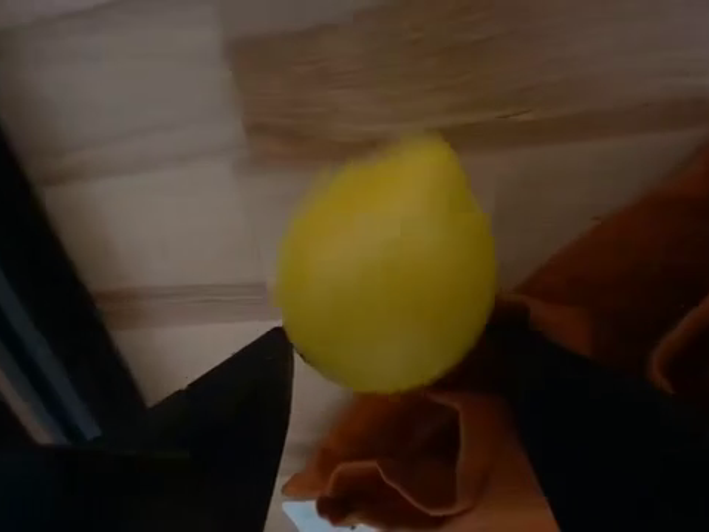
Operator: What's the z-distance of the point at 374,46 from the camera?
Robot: 9.2 cm
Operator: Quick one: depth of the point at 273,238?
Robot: 11.7 cm
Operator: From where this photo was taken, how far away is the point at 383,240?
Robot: 8.9 cm
